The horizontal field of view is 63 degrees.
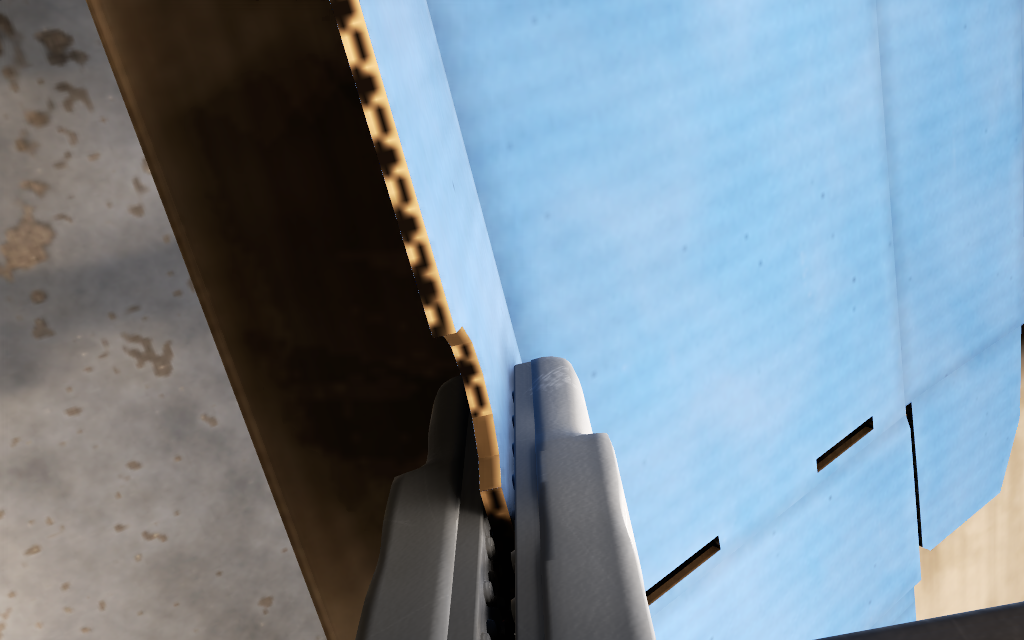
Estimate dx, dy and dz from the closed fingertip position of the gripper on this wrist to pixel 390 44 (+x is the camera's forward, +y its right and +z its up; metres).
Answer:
(-0.055, -0.015, 0.049)

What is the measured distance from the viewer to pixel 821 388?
23.6cm

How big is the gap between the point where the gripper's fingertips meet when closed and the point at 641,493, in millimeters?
63

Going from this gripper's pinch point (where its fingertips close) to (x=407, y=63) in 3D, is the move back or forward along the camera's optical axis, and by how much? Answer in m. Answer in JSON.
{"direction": "back", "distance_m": 0.046}

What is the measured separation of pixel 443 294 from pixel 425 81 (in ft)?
0.129

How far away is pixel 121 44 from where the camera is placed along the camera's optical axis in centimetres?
17.1

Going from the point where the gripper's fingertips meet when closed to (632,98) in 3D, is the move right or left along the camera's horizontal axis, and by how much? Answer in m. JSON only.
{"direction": "right", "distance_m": 0.025}

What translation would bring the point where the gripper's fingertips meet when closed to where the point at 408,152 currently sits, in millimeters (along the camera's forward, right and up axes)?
(-59, -12, 36)

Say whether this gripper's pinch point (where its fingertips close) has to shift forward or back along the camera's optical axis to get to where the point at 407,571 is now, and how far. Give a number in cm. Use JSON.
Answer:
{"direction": "back", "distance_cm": 5.2}

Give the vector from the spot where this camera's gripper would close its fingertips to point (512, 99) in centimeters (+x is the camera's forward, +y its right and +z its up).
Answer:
(0.9, 0.0, 6.0)

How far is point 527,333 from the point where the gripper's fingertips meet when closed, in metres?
0.026

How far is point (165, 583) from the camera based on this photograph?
101.2 centimetres

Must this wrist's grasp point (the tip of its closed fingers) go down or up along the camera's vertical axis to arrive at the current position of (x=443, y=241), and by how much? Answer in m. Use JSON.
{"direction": "up", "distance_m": 0.027}

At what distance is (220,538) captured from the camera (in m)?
1.027

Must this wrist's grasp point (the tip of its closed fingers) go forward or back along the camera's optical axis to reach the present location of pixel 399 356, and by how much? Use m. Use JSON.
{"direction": "forward", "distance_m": 0.064}

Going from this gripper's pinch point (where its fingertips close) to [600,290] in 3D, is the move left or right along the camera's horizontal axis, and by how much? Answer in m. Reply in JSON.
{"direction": "right", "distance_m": 0.019}

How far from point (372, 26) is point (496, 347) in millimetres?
59

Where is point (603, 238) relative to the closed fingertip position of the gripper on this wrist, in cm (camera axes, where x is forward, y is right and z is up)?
(2.8, 1.9, 3.5)

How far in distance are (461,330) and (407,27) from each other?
0.043 m

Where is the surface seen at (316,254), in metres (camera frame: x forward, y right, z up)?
(0.200, -0.047, 0.016)
